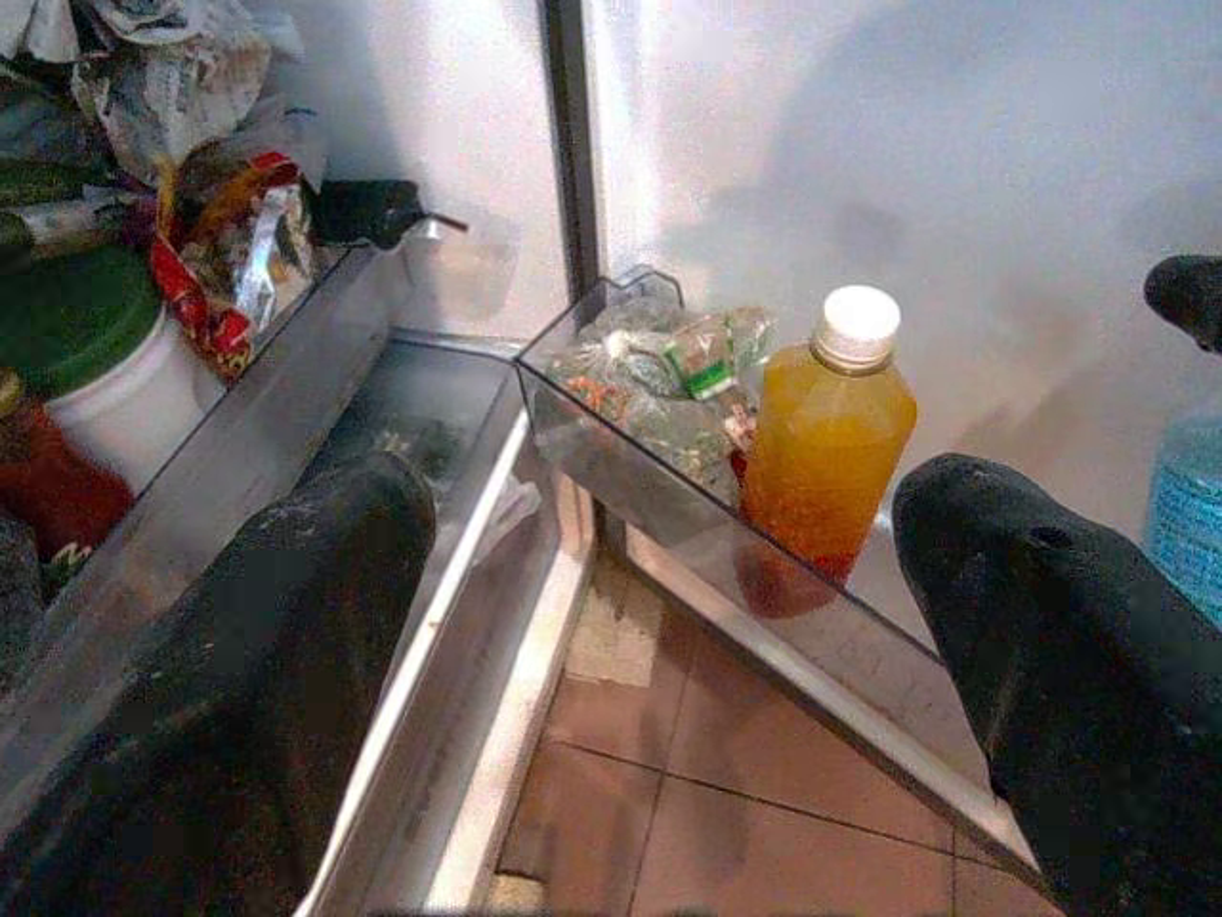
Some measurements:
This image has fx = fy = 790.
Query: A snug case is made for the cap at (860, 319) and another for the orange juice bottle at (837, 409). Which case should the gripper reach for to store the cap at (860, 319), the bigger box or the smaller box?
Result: the smaller box
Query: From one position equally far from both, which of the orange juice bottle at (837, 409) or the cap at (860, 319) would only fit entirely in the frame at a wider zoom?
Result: the orange juice bottle
